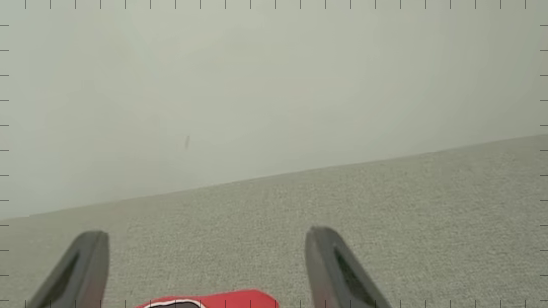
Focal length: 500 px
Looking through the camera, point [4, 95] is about 24.0 inches away.
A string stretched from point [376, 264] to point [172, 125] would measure 15.0 inches.
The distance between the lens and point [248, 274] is 12.7 inches.
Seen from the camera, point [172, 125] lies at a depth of 24.7 inches.
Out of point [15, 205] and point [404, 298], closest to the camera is point [404, 298].
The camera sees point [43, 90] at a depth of 24.0 inches.
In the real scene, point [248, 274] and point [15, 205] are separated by 19.5 inches, point to point.
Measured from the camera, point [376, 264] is 12.4 inches away.
